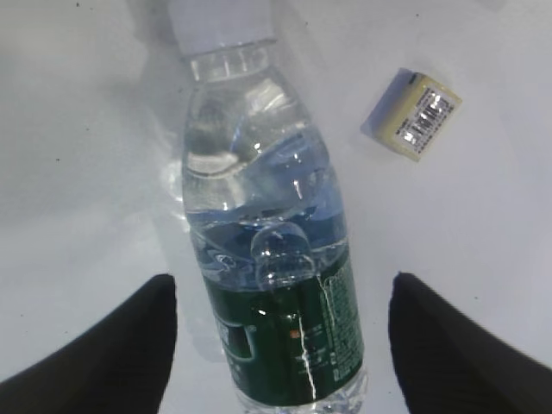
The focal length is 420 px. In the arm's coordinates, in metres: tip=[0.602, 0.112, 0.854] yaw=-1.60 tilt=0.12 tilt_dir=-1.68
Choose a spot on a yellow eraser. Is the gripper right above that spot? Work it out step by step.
Yellow eraser: at (413, 115)
Spot straight below the gripper: (275, 260)
Error right in the picture ≈ 0.063 m
Error up in the picture ≈ 0.039 m
Picture right, in the arm's axes = (cos(yaw), sin(yaw)) = (cos(-1.60), sin(-1.60)) = (-0.029, -1.000)
Picture up, in the arm's axes = (-sin(yaw), cos(yaw)) = (1.000, -0.029)
Move = error right · picture right + error up · picture up = 0.063 · (-0.029, -1.000) + 0.039 · (1.000, -0.029) = (0.037, -0.064) m
Target = tip + move = (0.602, 0.112) + (0.037, -0.064) = (0.639, 0.048) m
Distance to move = √(0.037² + (-0.064)²) = 0.074 m
Lined up (within 0.02 m)? 0.074 ≥ 0.02, so no
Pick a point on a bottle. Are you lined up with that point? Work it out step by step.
Bottle: at (268, 224)
Spot straight below the gripper: (275, 260)
Error right in the picture ≈ -0.002 m
Error up in the picture ≈ 0.013 m
Picture right, in the arm's axes = (cos(yaw), sin(yaw)) = (cos(-1.60), sin(-1.60)) = (-0.029, -1.000)
Picture up, in the arm's axes = (-sin(yaw), cos(yaw)) = (1.000, -0.029)
Move = error right · picture right + error up · picture up = -0.002 · (-0.029, -1.000) + 0.013 · (1.000, -0.029) = (0.013, 0.002) m
Target = tip + move = (0.602, 0.112) + (0.013, 0.002) = (0.615, 0.114) m
Distance to move = √(0.013² + 0.002²) = 0.013 m
Lined up (within 0.02 m)? 0.013 < 0.02, so yes
